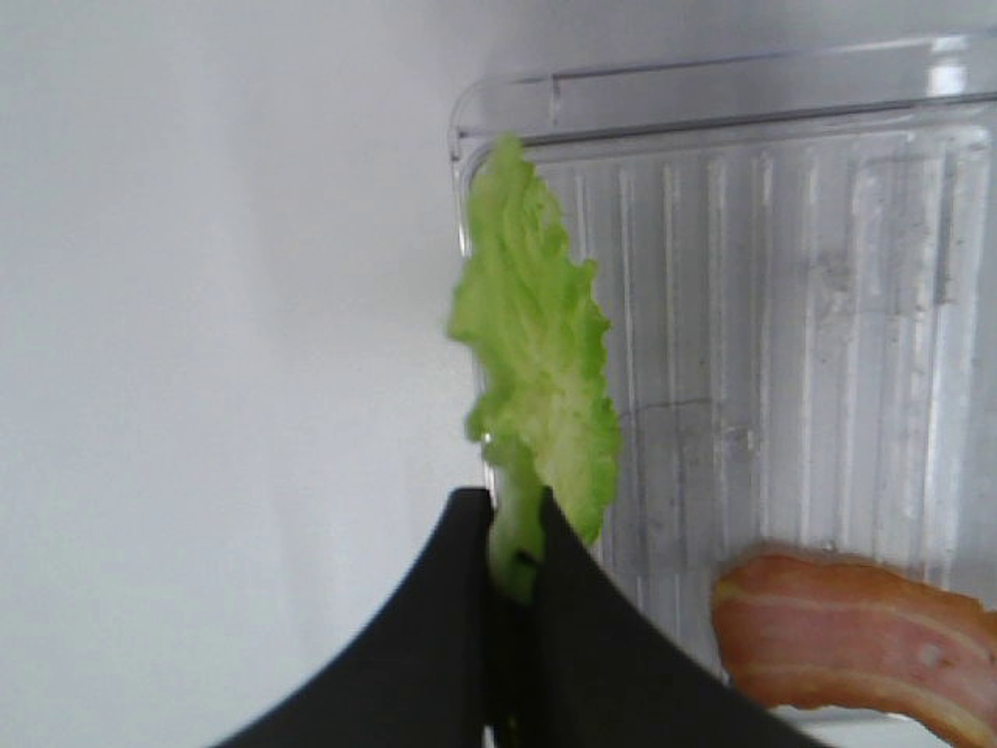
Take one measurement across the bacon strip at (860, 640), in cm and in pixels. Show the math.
Physical size ≈ 4.3 cm
Endpoints: (846, 706), (876, 568)
Apparent size = √((876 − 846)² + (706 − 568)²) = 141 px
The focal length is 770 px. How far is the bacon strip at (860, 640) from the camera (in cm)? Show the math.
Depth = focal length × physical size ÷ apparent size = 770 × 4.3 ÷ 141 = 23.5 cm
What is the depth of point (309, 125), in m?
0.196
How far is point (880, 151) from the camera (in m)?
0.193
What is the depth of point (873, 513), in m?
0.220
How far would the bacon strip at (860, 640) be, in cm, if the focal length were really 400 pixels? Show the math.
Depth = focal length × physical size ÷ apparent size = 400 × 4.3 ÷ 141 = 12.2 cm
